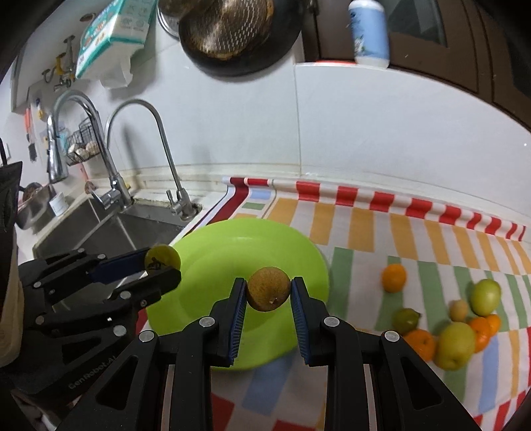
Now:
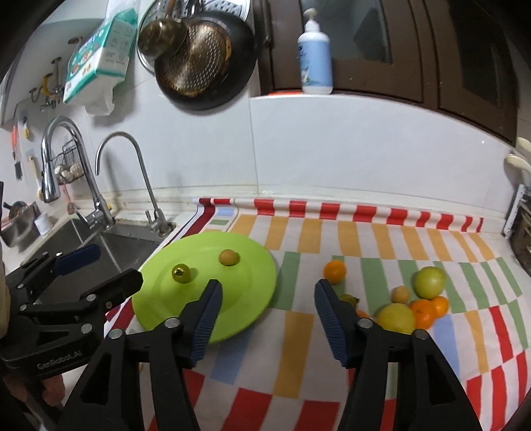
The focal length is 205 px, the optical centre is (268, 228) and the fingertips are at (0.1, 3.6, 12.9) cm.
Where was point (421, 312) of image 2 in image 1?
[479, 333]
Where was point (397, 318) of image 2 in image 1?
[460, 340]
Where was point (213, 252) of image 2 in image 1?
[248, 243]
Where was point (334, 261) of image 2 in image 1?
[394, 265]
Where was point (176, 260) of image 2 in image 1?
[203, 250]
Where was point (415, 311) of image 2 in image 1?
[475, 331]
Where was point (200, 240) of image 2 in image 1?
[232, 227]
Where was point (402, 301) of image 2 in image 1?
[462, 320]
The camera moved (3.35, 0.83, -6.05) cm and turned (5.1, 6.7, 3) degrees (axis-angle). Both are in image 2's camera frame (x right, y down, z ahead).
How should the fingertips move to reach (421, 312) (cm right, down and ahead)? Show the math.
Match in image 1: (479, 333)
Lens distortion: too large to triangulate
Depth by eye: about 17.7 cm
Right of the camera: about 18.1 cm
Down from the camera: about 10.0 cm
Offset = (right, down, depth) - fingertips = (18.1, 10.0, 17.7) - (0.1, 3.6, 12.9) = (18.0, 6.4, 4.8) cm
Between the fingers? no
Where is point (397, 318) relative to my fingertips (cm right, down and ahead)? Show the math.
Match in image 1: (460, 340)
Lens distortion: too large to triangulate
Depth by eye: about 17.2 cm
Right of the camera: about 13.9 cm
Down from the camera: about 9.7 cm
Offset = (right, down, depth) - fingertips = (13.9, 9.7, 17.2) - (0.1, 3.6, 12.9) = (13.8, 6.1, 4.3) cm
Between the fingers? no
